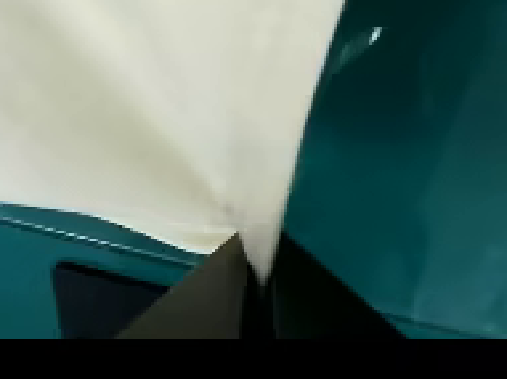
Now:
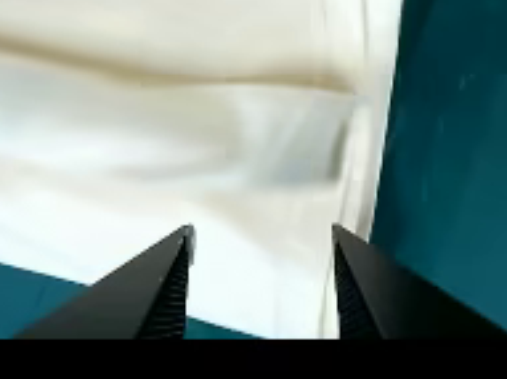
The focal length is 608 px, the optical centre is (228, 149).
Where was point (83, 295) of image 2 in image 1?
on the gripper
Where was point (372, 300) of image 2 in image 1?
on the gripper
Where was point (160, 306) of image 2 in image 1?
on the gripper
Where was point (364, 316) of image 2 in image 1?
on the gripper
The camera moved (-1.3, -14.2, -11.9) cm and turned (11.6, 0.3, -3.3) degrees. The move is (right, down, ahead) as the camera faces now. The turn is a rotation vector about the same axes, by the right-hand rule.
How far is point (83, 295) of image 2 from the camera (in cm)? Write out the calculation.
Match in image 1: it moves with the camera, so can't triangulate
Estimated depth ~ 12.3 cm
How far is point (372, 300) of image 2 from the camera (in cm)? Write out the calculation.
Match in image 1: it moves with the camera, so can't triangulate
Estimated depth ~ 12.3 cm
